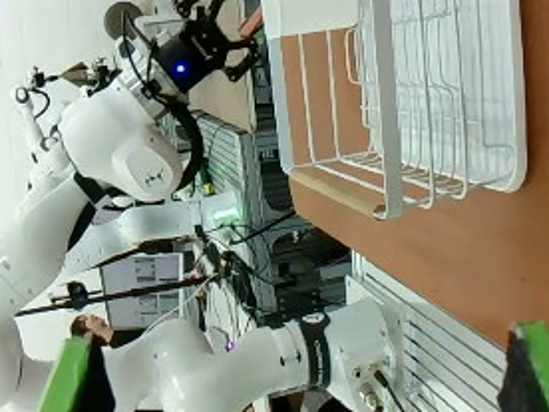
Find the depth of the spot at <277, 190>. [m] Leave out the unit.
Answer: 2.240
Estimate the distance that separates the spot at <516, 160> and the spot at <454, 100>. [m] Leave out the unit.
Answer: 0.134
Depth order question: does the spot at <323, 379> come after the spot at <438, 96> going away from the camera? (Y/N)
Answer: Y
